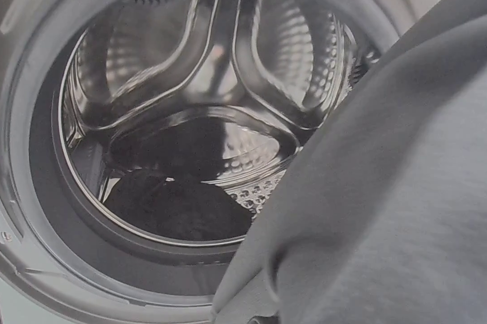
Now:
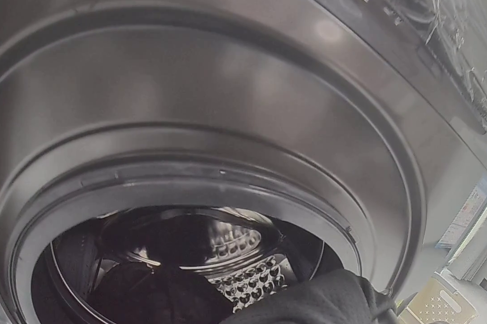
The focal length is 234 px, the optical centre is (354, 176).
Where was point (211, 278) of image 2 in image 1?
[227, 190]
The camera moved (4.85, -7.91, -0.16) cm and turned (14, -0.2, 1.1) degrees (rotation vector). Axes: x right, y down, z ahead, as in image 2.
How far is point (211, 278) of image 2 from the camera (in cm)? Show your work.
Match in image 1: (227, 190)
Lens distortion: too large to triangulate
Estimated depth ≈ 43.2 cm
